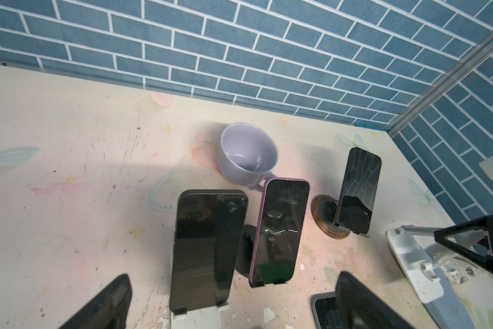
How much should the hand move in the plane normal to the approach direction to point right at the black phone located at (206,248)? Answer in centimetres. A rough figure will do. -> left 2 centimetres / down 9 centimetres
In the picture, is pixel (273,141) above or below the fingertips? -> above
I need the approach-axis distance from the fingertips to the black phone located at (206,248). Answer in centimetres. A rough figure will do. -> 10 centimetres
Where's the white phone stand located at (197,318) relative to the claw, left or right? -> left
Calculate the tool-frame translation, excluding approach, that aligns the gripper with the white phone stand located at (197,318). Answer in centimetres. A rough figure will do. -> left 4 centimetres / down 21 centimetres
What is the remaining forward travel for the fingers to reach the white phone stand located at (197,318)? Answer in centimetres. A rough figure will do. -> 10 centimetres
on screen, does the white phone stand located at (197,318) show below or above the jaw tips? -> below
